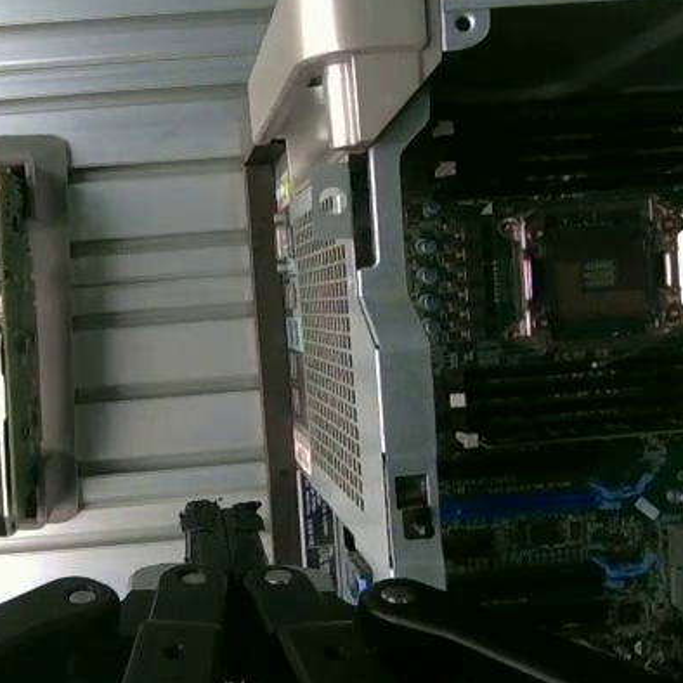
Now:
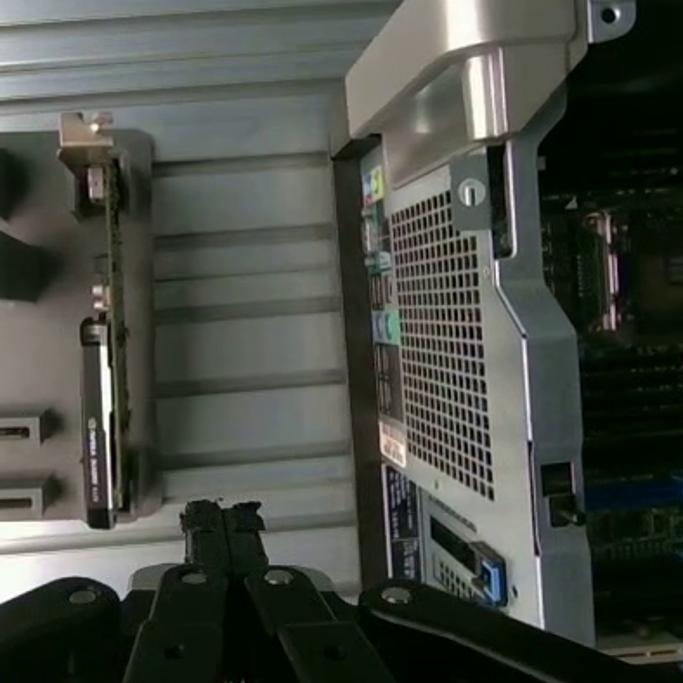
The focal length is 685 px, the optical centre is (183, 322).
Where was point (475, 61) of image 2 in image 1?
[334, 69]
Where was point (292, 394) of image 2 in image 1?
[209, 400]
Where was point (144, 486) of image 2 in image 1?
[56, 492]
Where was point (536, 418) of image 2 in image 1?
[389, 430]
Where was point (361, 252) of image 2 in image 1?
[274, 257]
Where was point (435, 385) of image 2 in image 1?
[326, 394]
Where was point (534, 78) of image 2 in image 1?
[388, 87]
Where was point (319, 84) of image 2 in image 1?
[237, 88]
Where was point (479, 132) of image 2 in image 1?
[338, 140]
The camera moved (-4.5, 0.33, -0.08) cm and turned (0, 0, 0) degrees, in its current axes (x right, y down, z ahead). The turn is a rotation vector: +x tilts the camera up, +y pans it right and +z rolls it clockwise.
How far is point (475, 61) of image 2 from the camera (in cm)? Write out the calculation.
In image 1: (334, 69)
Lens distortion: small
With the camera's turn undone = (334, 69) rotated by (0, 0, 0) degrees = (334, 69)
Disparity in x = 334 - 475 = -141 px
Pixels from centre = 334 - 183 = 151 px
Depth = (focal length * move right - pixels from centre * move ahead) / disparity = (685 * (-4.5) - 151 * (-0.08)) / (-141) = (-3082.5 - (-12.08)) / (-141) = -3070.42 / (-141) = 21.8 cm
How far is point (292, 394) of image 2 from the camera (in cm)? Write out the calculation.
In image 1: (209, 400)
Lens distortion: small
With the camera's turn undone = (209, 400) rotated by (0, 0, 0) degrees = (209, 400)
Disparity in x = 209 - 292 = -83 px
Pixels from centre = 209 - 183 = 26 px
Depth = (focal length * move right - pixels from centre * move ahead) / disparity = (685 * (-4.5) - 26 * (-0.08)) / (-83) = (-3082.5 - (-2.08)) / (-83) = -3080.42 / (-83) = 37.1 cm
